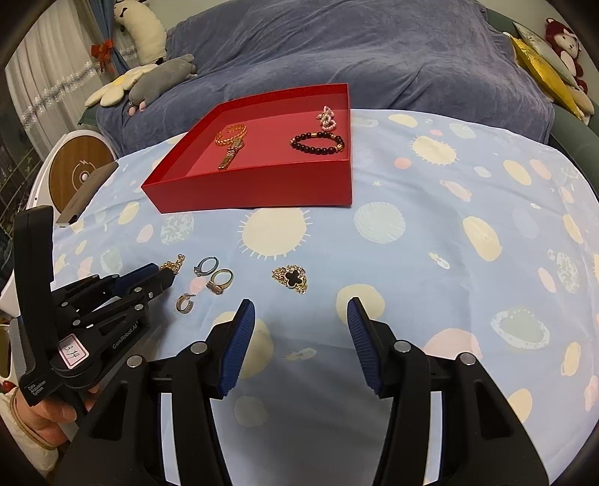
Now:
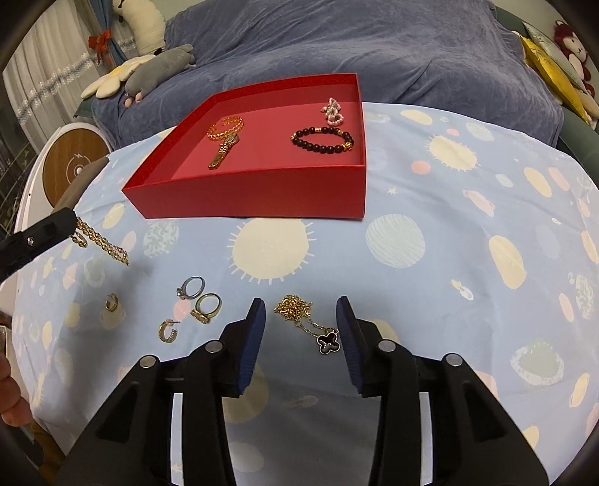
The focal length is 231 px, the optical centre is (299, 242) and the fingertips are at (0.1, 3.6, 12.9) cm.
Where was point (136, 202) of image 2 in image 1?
[153, 198]
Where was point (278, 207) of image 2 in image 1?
[280, 197]
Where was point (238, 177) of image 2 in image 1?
[247, 173]
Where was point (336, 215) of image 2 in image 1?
[328, 203]
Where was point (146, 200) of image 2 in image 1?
[162, 196]
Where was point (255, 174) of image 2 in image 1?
[261, 169]
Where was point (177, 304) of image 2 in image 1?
[193, 281]
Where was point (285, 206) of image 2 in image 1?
[286, 196]
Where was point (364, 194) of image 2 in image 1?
[350, 185]
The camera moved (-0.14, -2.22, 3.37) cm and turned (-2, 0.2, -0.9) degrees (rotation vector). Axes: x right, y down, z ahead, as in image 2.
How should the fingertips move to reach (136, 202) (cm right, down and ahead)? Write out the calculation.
Match in image 1: (153, 198)
Lens distortion: too large to triangulate
Estimated depth ~ 20.2 cm
Right of the camera ~ -17.8 cm
Down from the camera ~ -4.4 cm
Offset = (right, down, depth) - fingertips = (-17.8, -4.4, 20.2) - (0.1, 3.6, 12.9) = (-17.9, -8.0, 7.3) cm
If I closed now, would that point be between the fingertips? no
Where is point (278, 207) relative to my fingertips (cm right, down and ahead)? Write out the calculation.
Match in image 1: (280, 197)
Lens distortion: small
With the camera's turn undone = (280, 197) rotated by (2, -0.2, 0.9) degrees = (280, 188)
Parallax in y = 188 - 207 = -19 px
Pixels from centre = 188 - 242 = -54 px
Depth = (focal length * move down - pixels from centre * move ahead) / parallax = (231 * (-2.22) - (-54) * 3.37) / (-19) = (-512.82 - (-181.98)) / (-19) = -330.84 / (-19) = 17.4 cm
Right of the camera = (x - centre x) * depth / focal length = (278 - 299) * 17.4 / 231 = -1.6 cm
Down from the camera = (y - centre y) * depth / focal length = (207 - 242) * 17.4 / 231 = -2.6 cm
Offset = (right, down, depth) - fingertips = (-1.6, -2.6, 17.4) - (0.1, 3.6, 12.9) = (-1.7, -6.2, 4.5) cm
If I closed now, would that point be between the fingertips? no
